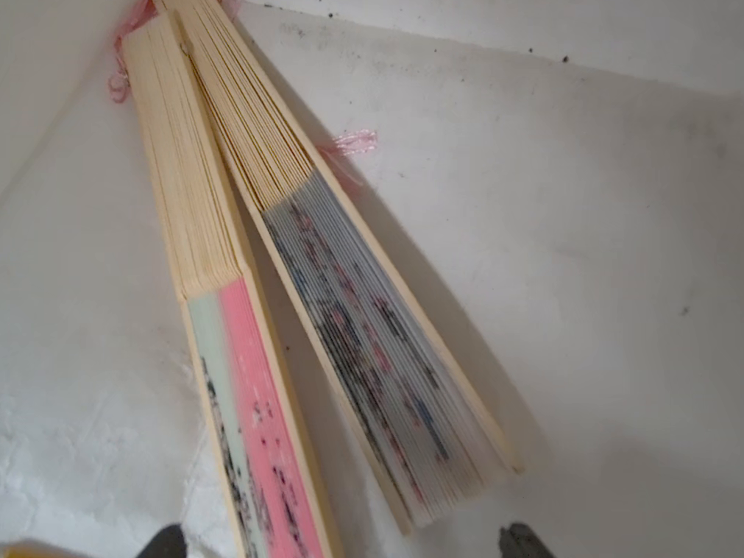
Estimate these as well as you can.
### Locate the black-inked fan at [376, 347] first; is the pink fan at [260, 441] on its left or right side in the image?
left

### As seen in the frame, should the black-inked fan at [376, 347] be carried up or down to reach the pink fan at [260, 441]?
down

